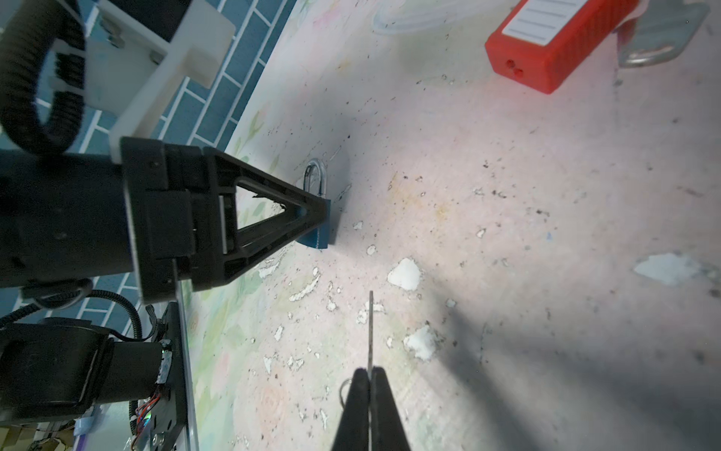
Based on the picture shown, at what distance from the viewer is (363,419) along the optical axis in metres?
0.070

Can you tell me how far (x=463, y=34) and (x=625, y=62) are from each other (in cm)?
9.8

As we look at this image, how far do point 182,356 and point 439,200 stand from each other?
14.76 inches

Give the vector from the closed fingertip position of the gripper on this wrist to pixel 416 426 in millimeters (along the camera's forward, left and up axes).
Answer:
(26, -25, -34)

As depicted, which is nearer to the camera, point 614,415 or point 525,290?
point 614,415

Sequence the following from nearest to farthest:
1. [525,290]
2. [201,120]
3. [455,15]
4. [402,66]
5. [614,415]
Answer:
1. [614,415]
2. [525,290]
3. [455,15]
4. [402,66]
5. [201,120]

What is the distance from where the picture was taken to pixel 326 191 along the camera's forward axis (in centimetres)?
22.5

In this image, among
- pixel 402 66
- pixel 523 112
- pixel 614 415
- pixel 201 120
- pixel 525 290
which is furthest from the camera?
pixel 201 120

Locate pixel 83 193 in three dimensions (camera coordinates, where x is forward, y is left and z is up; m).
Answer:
(0.106, 0.118, 0.017)

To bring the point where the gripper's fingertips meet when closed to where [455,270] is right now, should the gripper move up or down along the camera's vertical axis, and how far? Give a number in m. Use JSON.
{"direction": "up", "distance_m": 0.034}

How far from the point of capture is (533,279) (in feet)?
0.351

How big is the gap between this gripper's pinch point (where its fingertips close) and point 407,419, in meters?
0.049

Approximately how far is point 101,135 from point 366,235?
0.543m

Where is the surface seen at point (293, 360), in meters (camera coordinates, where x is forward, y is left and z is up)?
(0.190, 0.055, -0.087)

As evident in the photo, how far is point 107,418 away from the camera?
484 mm

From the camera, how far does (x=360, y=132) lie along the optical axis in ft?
0.710

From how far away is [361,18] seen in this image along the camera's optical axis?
0.907 ft

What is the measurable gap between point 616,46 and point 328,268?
0.191 metres

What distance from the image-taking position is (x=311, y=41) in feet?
1.156

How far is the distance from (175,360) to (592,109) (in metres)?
0.450

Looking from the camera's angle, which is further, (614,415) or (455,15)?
(455,15)

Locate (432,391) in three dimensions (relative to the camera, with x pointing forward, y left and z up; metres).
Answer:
(0.120, -0.031, -0.069)

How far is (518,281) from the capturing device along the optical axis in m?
0.110

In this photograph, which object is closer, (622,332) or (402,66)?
(622,332)

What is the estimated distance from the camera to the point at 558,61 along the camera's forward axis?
0.367 feet

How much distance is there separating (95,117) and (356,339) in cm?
56.8

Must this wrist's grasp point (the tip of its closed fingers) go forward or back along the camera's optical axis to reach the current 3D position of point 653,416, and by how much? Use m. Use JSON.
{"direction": "back", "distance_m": 0.018}
